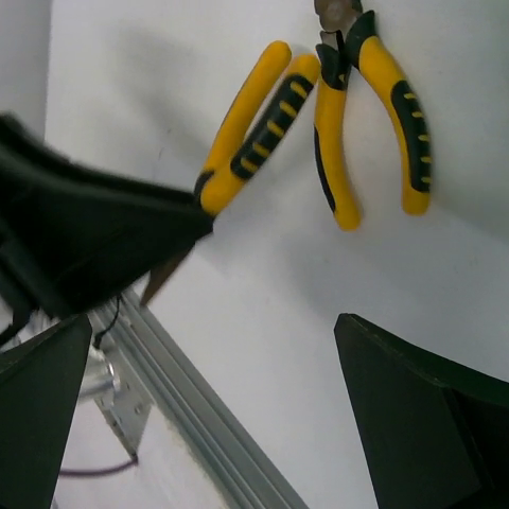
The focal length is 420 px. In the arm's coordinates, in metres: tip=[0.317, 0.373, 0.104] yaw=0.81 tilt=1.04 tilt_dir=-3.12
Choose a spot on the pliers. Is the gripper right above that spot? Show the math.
Pliers: at (350, 39)
Going straight down, the gripper lands at: (376, 275)
Error right in the image ≈ -0.011 m
Error up in the image ≈ 0.114 m
Image right, in the arm's axes = (cos(yaw), sin(yaw)) = (cos(0.81), sin(0.81)) = (0.689, 0.724)
Image up, in the arm's axes = (-sin(yaw), cos(yaw)) = (-0.724, 0.689)
Move = error right * image right + error up * image up = -0.011 * (0.689, 0.724) + 0.114 * (-0.724, 0.689) = (-0.090, 0.071) m
Target = tip + move = (0.317, 0.373) + (-0.090, 0.071) = (0.227, 0.444) m
Distance to move = sqrt((-0.090)^2 + 0.071^2) = 0.115 m
Lined up (within 0.02 m)? 0.115 >= 0.02, so no
